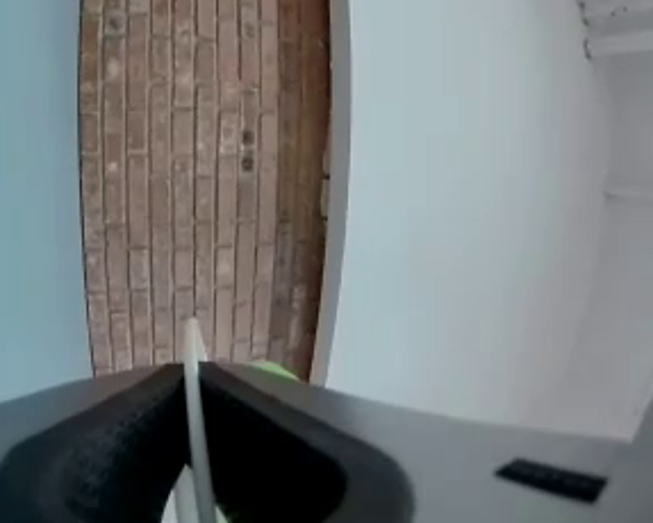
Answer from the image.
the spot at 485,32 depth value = 98.1 centimetres
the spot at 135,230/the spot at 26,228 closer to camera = the spot at 26,228
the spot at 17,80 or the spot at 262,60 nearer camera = the spot at 17,80
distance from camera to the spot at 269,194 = 90.4 centimetres
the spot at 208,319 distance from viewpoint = 92.1 centimetres
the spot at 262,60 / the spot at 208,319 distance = 72.1 centimetres
